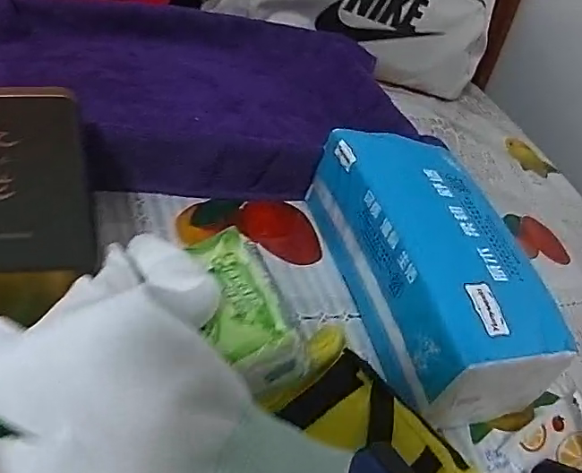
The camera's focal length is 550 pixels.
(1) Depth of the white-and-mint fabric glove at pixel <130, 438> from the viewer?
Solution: 12.7 cm.
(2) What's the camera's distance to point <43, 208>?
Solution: 17.6 cm.
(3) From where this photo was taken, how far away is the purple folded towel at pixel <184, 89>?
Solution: 39.3 cm.
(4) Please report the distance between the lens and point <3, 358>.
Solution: 12.9 cm.
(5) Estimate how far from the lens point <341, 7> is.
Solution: 48.1 cm.
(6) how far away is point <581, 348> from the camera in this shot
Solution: 34.0 cm.
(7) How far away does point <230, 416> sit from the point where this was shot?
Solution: 13.3 cm.
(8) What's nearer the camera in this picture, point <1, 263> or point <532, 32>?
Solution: Point <1, 263>.
